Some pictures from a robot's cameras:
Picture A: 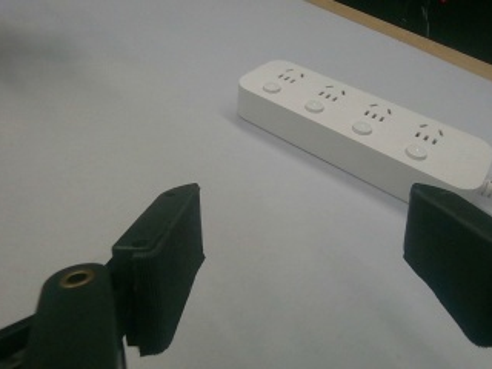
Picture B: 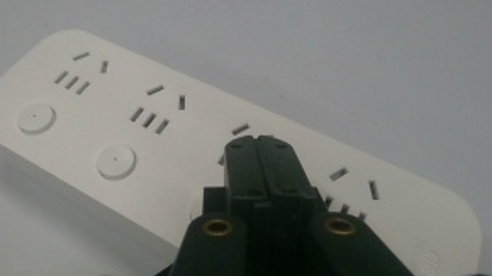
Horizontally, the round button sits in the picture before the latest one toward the right.
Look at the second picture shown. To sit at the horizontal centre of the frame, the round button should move right.
